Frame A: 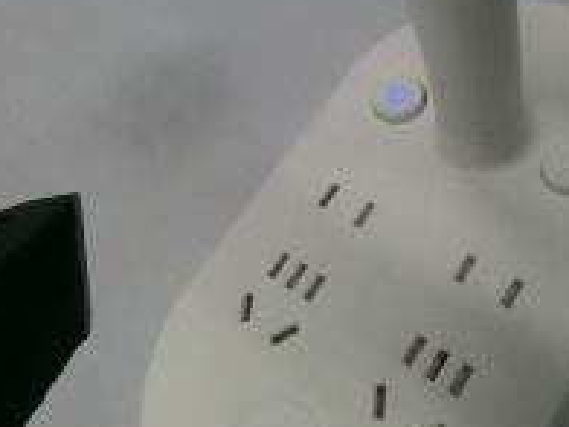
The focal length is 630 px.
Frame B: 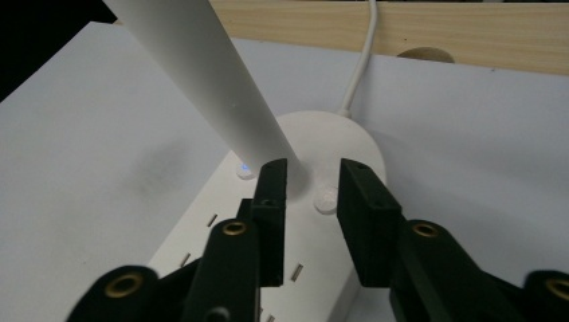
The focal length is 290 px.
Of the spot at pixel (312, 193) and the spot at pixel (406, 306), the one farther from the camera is the spot at pixel (312, 193).
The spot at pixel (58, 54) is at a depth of 18.5 in.
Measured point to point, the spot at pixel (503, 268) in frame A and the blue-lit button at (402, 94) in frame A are 2.3 in apart.
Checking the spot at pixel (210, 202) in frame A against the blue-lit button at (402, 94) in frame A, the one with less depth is the blue-lit button at (402, 94) in frame A.
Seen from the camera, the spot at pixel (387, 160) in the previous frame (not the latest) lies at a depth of 6.9 in.
